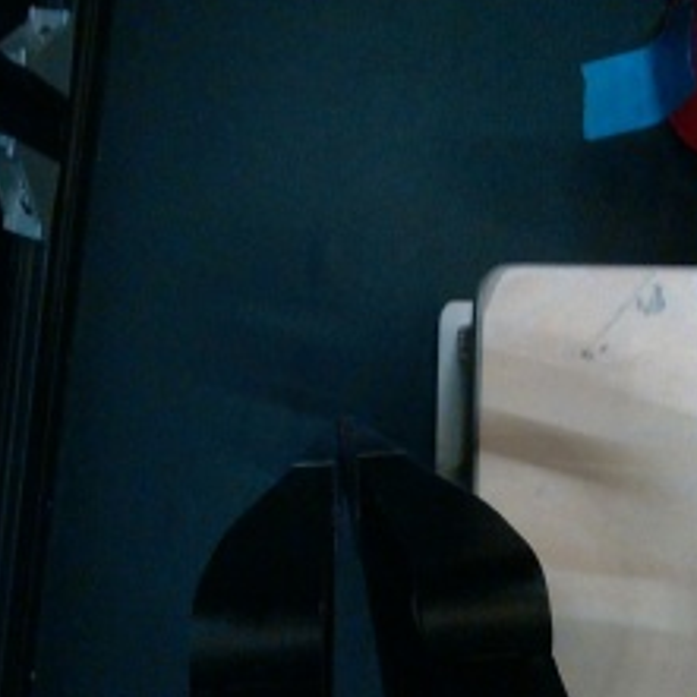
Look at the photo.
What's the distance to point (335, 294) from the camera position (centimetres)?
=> Approximately 23.8cm.
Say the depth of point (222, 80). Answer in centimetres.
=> Approximately 24.5cm.
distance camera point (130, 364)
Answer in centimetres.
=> Approximately 25.1cm.
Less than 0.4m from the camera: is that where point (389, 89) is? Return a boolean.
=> True
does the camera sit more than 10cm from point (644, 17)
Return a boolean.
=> True
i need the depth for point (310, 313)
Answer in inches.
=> Approximately 9.4in.
